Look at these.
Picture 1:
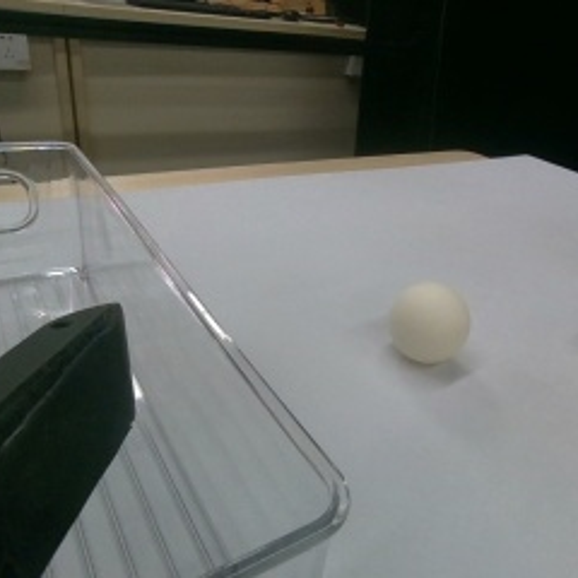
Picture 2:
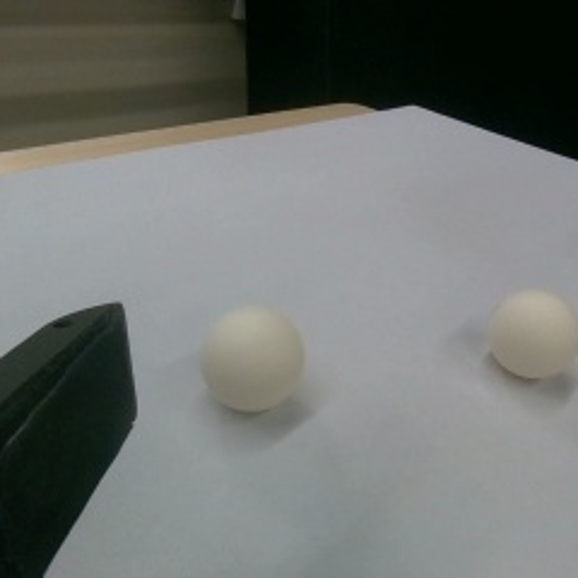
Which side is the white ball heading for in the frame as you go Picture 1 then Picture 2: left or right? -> left
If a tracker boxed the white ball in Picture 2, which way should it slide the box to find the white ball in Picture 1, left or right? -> right
